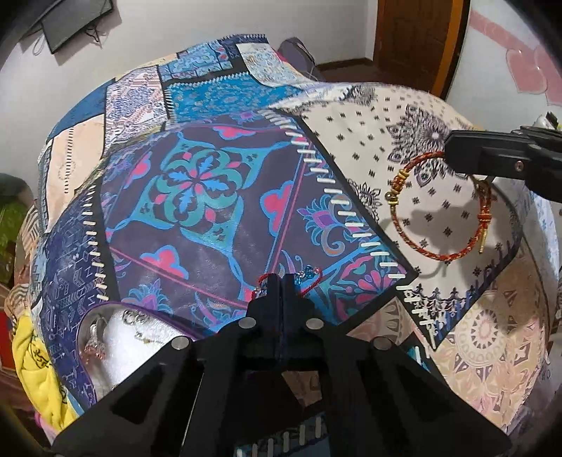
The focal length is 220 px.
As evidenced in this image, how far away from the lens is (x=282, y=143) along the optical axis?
0.563ft

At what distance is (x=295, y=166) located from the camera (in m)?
0.165

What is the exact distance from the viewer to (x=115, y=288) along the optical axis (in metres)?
0.124

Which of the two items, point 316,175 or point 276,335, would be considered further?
point 316,175

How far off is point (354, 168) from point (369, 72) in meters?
2.043

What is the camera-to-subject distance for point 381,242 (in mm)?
147

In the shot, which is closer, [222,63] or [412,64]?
[222,63]

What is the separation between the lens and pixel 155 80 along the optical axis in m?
0.385

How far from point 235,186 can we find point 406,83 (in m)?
1.973

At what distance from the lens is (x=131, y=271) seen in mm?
130

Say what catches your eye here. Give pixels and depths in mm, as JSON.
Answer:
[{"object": "patchwork bedspread", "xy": [197, 197], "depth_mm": 148}]

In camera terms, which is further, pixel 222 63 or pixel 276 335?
pixel 222 63

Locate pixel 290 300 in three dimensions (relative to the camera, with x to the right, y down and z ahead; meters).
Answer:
(0.004, 0.034, 0.095)

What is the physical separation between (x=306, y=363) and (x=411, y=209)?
14.5cm

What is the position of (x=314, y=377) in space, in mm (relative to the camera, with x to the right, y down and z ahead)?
(18, 86, 101)

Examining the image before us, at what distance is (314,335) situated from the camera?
72 millimetres

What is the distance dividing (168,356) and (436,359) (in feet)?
0.485

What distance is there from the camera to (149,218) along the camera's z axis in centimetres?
14.3
